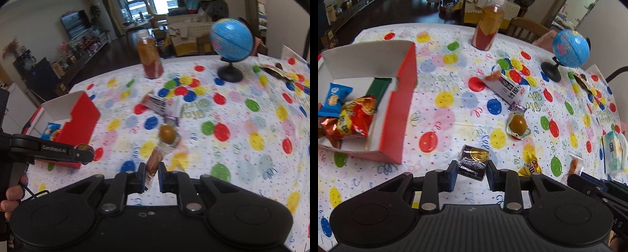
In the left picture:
**camera to the spot at (185, 52) distance pls
I need it in centimetres. Digits only.**
175.1

**Depth reading at the spot at (181, 148)? I need it in centimetres. Digits only.**
31.6

**Which sits closer to the camera, the spot at (201, 168) or the spot at (162, 19), in this frame?**
spot at (201, 168)

**which of the spot at (84, 127) and the spot at (104, 35) does the camera see from farther away**
spot at (104, 35)

**Along the viewing direction, how far away is the spot at (74, 158)? I need it in centimetres. Digits only.**
16.3

